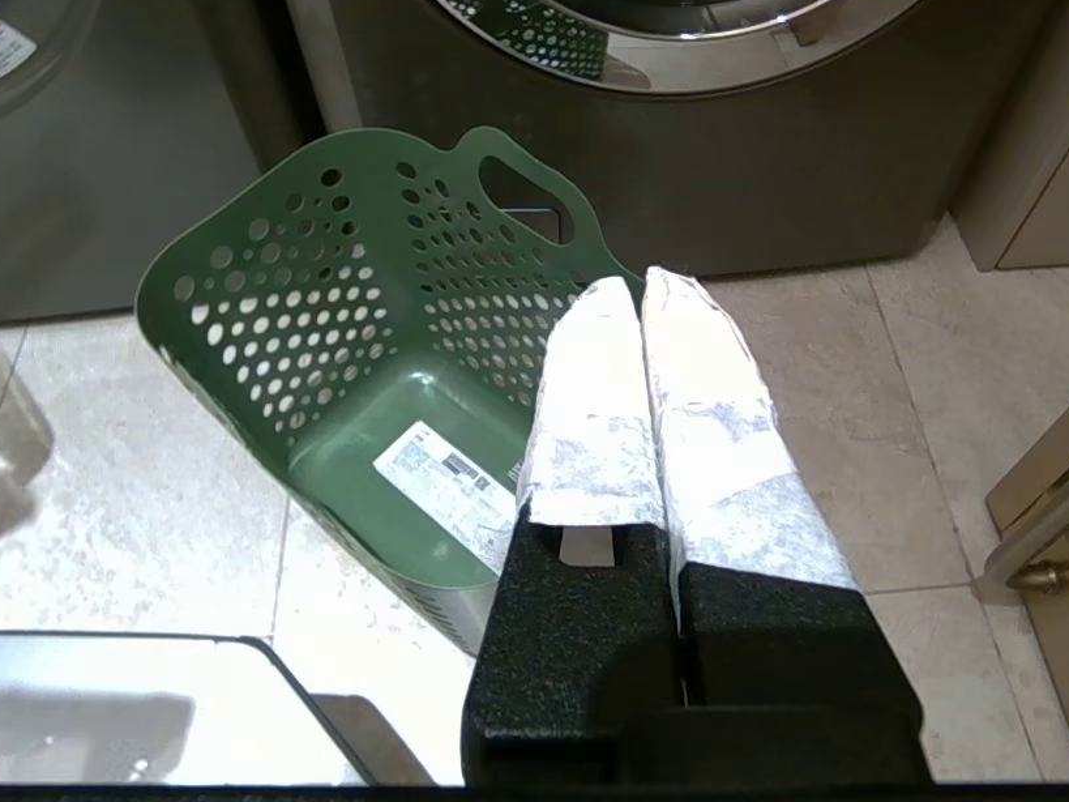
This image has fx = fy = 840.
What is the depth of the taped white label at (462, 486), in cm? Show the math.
Actual span ≈ 6.6 cm
Opposite edges: (434, 519), (478, 468)
Span in pixels = √((478 - 434)² + (519 - 468)²) = 67 px
Depth = focal length × actual span / span in pixels = 840 × 6.6 / 67 = 82.7 cm
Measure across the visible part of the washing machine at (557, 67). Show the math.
Actual span ≈ 63.6 cm
Opposite edges: (309, 67), (1017, 67)
Span in pixels = 1017 - 309 = 708 px
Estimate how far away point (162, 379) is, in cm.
90.9
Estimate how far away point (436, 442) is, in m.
0.860
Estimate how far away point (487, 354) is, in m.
0.831
